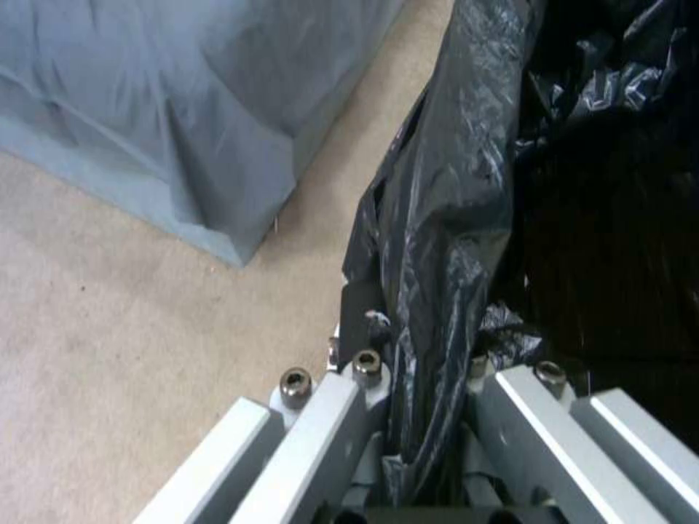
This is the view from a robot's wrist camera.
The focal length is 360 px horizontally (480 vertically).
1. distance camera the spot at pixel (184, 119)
384 mm
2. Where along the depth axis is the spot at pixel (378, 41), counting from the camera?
798 mm
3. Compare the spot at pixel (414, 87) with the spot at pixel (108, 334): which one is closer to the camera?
the spot at pixel (108, 334)
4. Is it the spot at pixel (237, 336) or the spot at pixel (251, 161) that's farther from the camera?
the spot at pixel (237, 336)
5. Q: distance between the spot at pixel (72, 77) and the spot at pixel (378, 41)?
584 mm
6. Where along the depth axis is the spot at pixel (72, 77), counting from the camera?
421 mm
